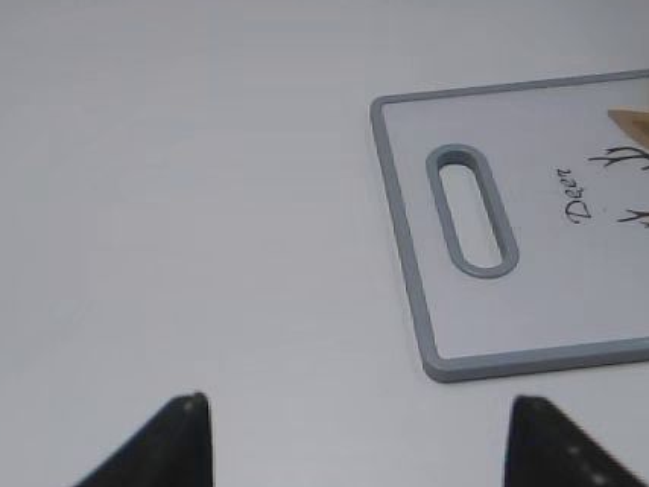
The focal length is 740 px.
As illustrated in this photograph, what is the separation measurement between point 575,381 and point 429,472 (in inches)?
3.61

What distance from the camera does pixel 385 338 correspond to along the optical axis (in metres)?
0.40

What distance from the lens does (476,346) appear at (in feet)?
1.27

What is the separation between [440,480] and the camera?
0.35 meters

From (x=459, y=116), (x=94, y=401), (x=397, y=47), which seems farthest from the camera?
(x=397, y=47)

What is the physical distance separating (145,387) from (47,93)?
26.8 cm

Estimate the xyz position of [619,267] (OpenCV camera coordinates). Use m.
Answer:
(0.166, 0.013, 0.416)

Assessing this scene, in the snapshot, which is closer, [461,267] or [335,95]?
[461,267]

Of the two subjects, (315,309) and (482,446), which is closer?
(482,446)

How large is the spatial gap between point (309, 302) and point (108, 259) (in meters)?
0.12

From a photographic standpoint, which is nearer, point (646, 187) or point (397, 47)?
point (646, 187)

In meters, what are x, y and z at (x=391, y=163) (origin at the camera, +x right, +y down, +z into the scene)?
(0.043, -0.051, 0.480)

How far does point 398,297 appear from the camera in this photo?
0.42 m

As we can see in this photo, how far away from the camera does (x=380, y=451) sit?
1.180 ft

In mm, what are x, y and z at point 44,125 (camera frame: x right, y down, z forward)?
(-194, -82, 528)

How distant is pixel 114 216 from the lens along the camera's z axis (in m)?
0.47

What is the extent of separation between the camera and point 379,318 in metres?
0.41

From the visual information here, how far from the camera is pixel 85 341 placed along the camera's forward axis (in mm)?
409

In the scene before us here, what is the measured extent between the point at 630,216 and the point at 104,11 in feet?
1.44

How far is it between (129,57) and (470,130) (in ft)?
0.87

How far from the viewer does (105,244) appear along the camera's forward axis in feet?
1.49

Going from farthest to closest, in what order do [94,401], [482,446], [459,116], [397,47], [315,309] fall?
1. [397,47]
2. [459,116]
3. [315,309]
4. [94,401]
5. [482,446]

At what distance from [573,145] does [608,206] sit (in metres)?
0.06
